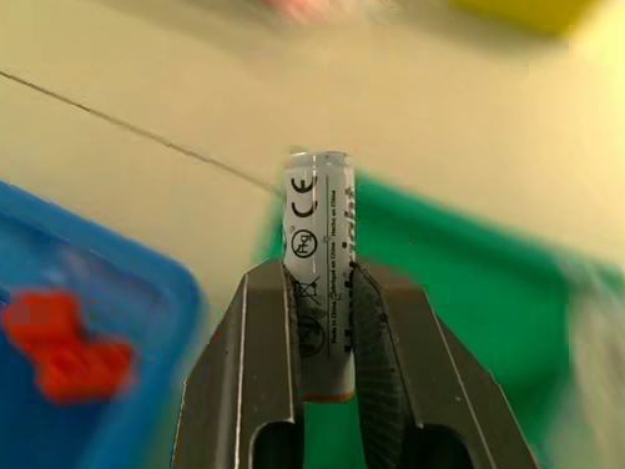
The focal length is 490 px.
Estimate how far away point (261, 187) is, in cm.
24.1
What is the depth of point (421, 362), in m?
0.06
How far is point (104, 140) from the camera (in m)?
0.24
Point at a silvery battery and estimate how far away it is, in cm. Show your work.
Position in the image: (318, 213)
Opposite edges: (318, 152), (318, 396)
Size in the image = 396 − 152 = 244 px
Actual size ≈ 4.4 cm
Depth = focal length × actual size ÷ size in the image = 490 × 4.4 ÷ 244 = 8.8 cm
